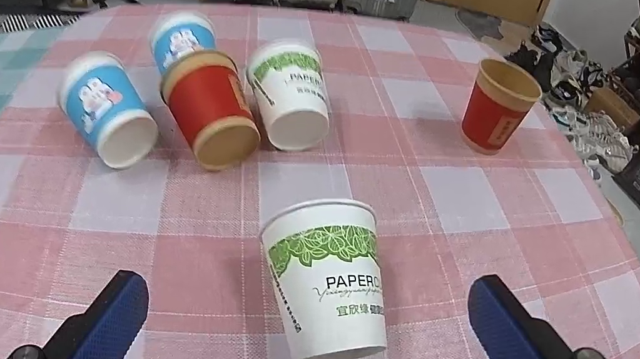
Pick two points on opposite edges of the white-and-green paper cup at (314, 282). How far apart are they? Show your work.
Real span ~ 6.1 cm
Edges: (274, 289), (380, 272)
Apparent span = sqrt((380 - 274)**2 + (289 - 272)**2) = 107 px
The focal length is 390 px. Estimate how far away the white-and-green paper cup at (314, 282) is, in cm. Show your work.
Distance = focal length * real span / apparent span = 390 * 6.1 / 107 = 22.2 cm
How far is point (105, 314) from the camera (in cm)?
8.4
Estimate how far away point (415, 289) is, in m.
0.265
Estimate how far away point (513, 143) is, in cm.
41.4
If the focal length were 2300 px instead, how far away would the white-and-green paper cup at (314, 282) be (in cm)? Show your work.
Distance = focal length * real span / apparent span = 2300 * 6.1 / 107 = 131.1 cm
